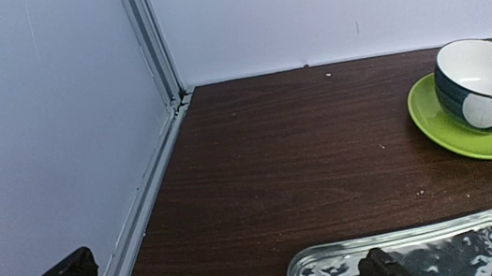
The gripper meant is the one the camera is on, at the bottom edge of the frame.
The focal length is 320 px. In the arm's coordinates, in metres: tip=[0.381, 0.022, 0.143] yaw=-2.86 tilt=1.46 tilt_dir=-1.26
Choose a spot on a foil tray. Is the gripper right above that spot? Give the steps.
Foil tray: at (466, 254)
Spot straight below the gripper: below the picture
Offset right in the picture ≈ 0.146 m
Offset up in the picture ≈ 0.036 m
Picture right, in the arm's axes = (cos(yaw), sin(yaw)) = (cos(-2.86), sin(-2.86)) = (-0.961, -0.278)
Picture up, in the arm's axes = (-sin(yaw), cos(yaw)) = (0.278, -0.961)
Move = offset right · picture right + offset up · picture up = 0.146 · (-0.961, -0.278) + 0.036 · (0.278, -0.961) = (-0.130, -0.075) m
Target = tip + move = (0.381, 0.022) + (-0.130, -0.075) = (0.251, -0.053) m
Distance to move = √((-0.130)² + (-0.075)²) = 0.150 m
Lined up (within 0.02 m)? 0.150 ≥ 0.02, so no
